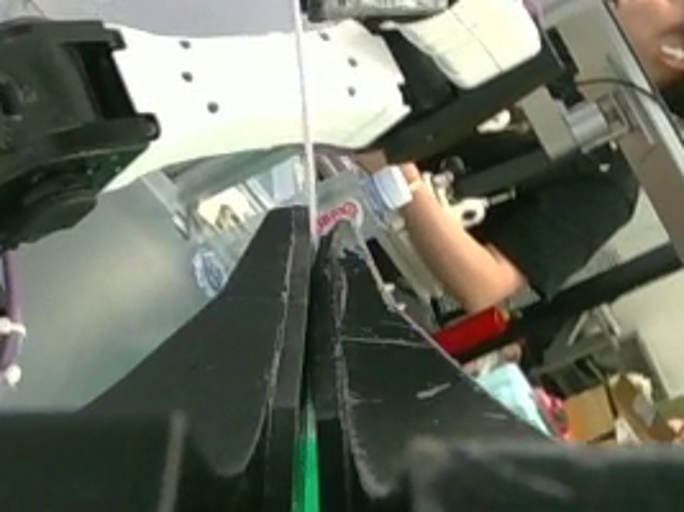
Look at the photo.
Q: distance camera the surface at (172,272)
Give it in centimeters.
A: 78.6 cm.
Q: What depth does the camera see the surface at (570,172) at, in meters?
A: 1.450 m.
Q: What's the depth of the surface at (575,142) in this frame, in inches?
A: 39.0 in.
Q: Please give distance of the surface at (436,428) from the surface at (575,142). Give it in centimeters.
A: 94.8 cm.
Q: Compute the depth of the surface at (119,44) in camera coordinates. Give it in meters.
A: 0.451 m.
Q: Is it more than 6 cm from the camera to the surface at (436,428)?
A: Yes.
